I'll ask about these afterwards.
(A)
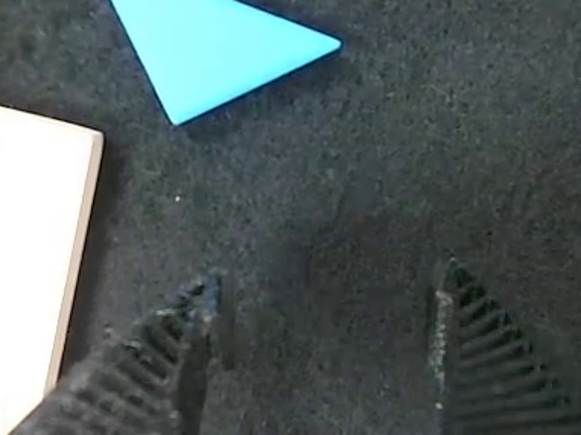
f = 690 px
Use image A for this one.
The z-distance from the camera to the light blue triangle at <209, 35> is twelve centimetres.
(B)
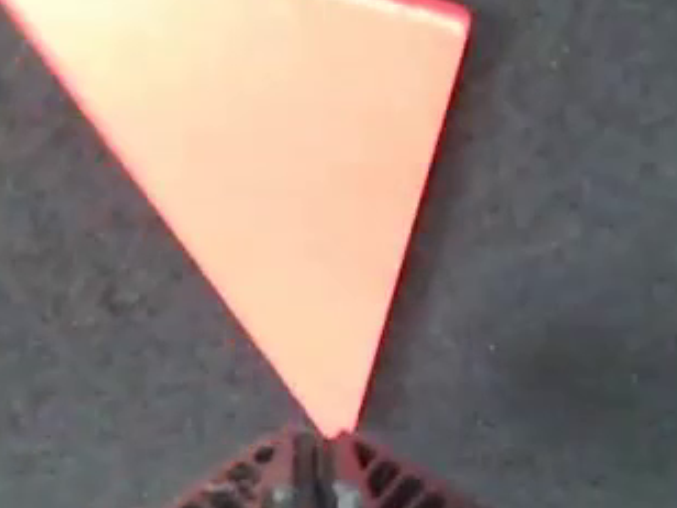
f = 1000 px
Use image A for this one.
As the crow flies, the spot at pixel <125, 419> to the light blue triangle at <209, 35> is seven centimetres.
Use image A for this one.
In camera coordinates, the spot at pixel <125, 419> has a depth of nine centimetres.
